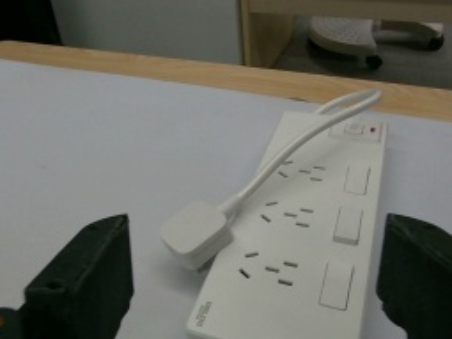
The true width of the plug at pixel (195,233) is 0.04 m.
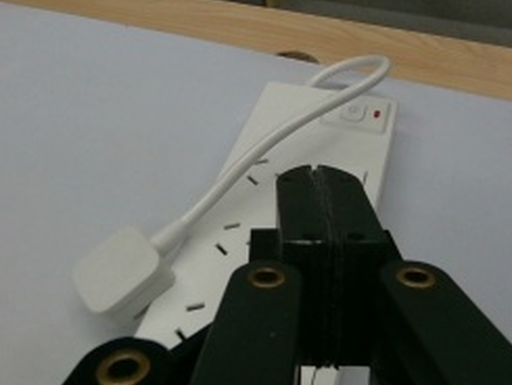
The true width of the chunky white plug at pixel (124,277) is 0.04 m.
